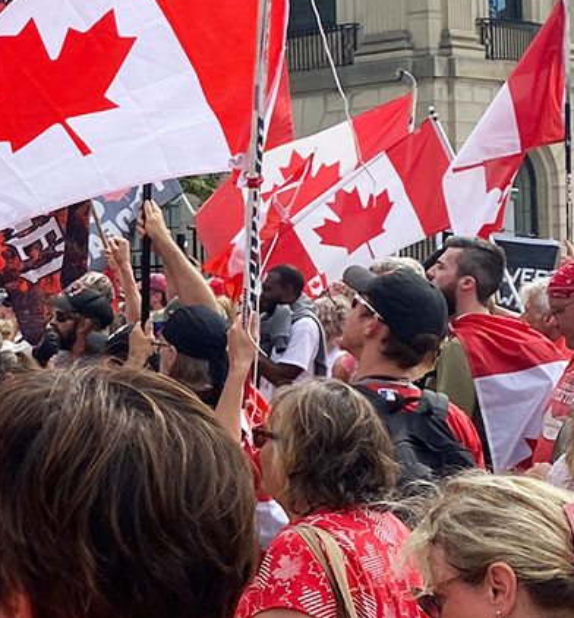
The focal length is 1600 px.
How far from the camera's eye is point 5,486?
6.21 feet

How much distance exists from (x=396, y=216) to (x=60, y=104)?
5.72 m

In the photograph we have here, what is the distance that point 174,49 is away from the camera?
5.68 m

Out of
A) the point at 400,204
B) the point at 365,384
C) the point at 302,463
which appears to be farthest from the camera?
the point at 400,204

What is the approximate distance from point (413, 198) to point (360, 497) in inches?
307

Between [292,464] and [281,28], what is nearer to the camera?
[292,464]

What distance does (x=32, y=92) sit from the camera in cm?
552

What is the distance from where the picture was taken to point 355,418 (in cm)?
357

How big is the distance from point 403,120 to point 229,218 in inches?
82.8

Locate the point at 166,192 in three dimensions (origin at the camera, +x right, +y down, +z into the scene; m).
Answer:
(-0.88, -0.85, 11.63)

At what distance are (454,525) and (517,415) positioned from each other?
12.5 feet

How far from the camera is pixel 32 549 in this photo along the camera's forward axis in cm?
185

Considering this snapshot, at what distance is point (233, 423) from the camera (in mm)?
4071

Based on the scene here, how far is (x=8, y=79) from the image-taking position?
18.1 ft

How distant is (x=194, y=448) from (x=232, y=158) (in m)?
3.72

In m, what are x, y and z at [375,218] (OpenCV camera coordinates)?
(0.61, -0.62, 11.00)

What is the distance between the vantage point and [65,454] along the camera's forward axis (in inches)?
73.4

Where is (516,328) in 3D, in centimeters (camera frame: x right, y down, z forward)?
(96, 8, 673)

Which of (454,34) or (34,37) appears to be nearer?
(34,37)

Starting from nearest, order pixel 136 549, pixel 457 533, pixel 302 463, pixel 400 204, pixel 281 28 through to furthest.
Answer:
pixel 136 549
pixel 457 533
pixel 302 463
pixel 281 28
pixel 400 204

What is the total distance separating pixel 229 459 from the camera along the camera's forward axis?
77.3 inches

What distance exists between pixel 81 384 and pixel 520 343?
16.0 feet

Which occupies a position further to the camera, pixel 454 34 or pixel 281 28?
pixel 454 34
